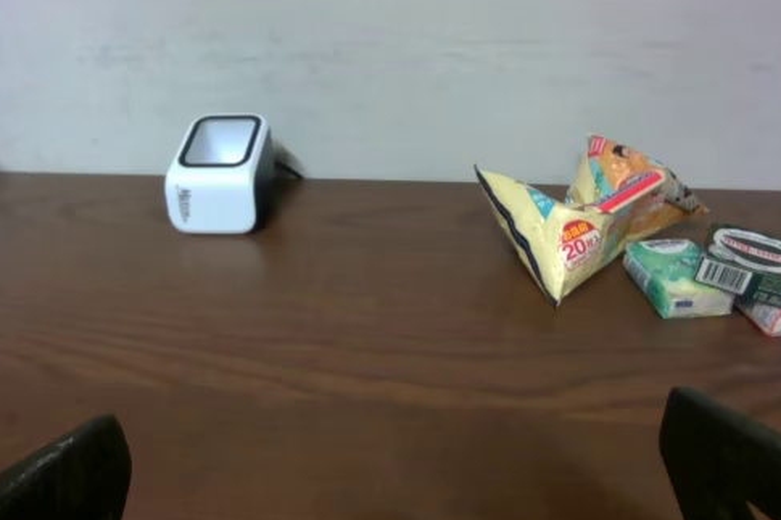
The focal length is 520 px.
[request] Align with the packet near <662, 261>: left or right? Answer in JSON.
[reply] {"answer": "right"}
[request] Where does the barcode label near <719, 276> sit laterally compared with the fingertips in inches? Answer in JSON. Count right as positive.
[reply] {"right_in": 9.5}
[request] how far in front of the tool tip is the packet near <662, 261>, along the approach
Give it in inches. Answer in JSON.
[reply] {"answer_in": 11.8}
